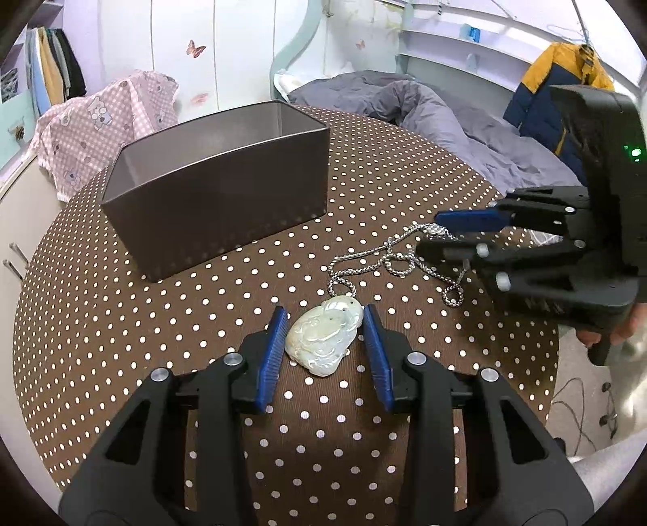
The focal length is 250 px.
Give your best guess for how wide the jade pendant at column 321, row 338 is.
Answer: I'd estimate 0.03 meters.
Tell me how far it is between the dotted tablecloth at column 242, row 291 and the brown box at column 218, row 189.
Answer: The distance is about 0.06 meters.
